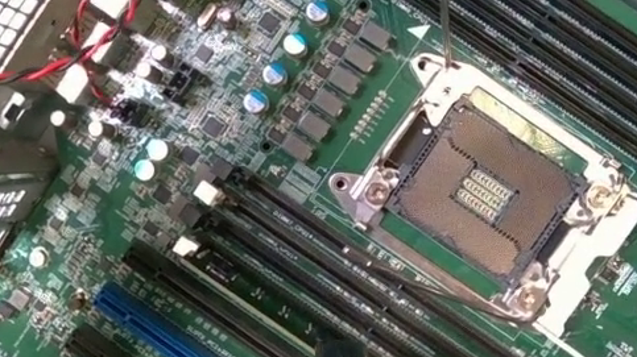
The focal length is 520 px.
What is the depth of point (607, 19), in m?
0.194
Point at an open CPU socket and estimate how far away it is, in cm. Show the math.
Pixel: (480, 195)
Edges: (393, 129), (588, 266)
Size in pixels = √((588 - 393)² + (266 - 129)²) = 238 px
Physical size ≈ 8.9 cm
Distance = focal length · physical size / size in pixels = 520 · 8.9 / 238 = 19.4 cm
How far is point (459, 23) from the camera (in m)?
0.198
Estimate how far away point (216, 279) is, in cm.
17.7
